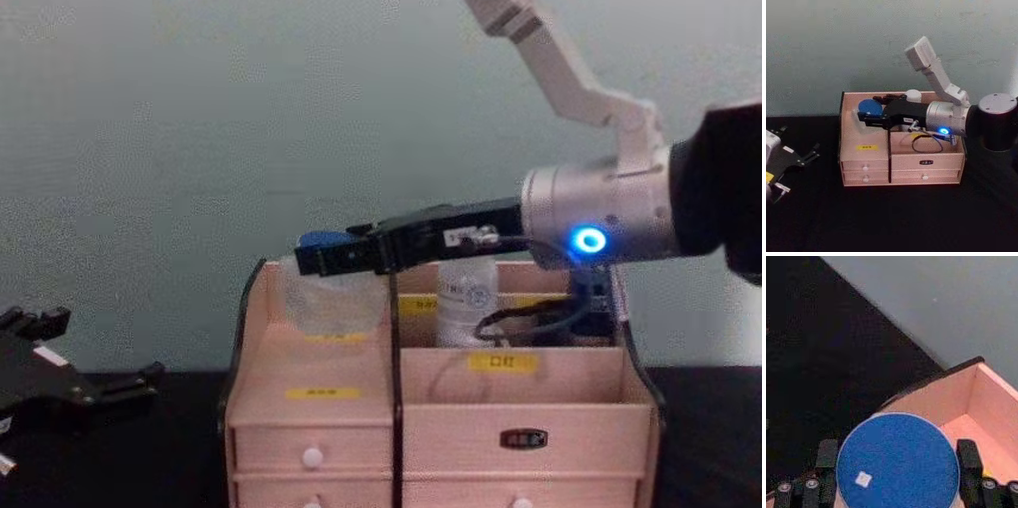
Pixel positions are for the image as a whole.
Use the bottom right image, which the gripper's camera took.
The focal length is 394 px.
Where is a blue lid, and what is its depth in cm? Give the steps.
Position in the image: (899, 472)
Edge pixels: (836, 473), (958, 473)
Apparent size = 958 - 836 = 122 px
True size ≈ 4.7 cm
Distance from the camera = focal length * true size / apparent size = 394 * 4.7 / 122 = 15.2 cm
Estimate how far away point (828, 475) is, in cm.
14.5
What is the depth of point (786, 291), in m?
0.633
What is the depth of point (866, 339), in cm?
53.7
